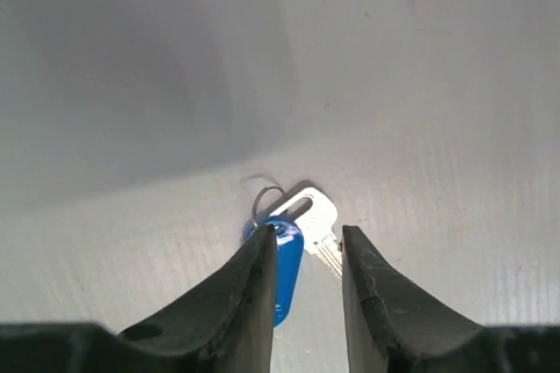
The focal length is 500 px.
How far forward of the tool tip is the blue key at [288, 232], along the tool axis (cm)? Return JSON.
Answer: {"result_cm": 1.8}
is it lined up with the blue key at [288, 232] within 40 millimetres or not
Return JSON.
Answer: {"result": true}
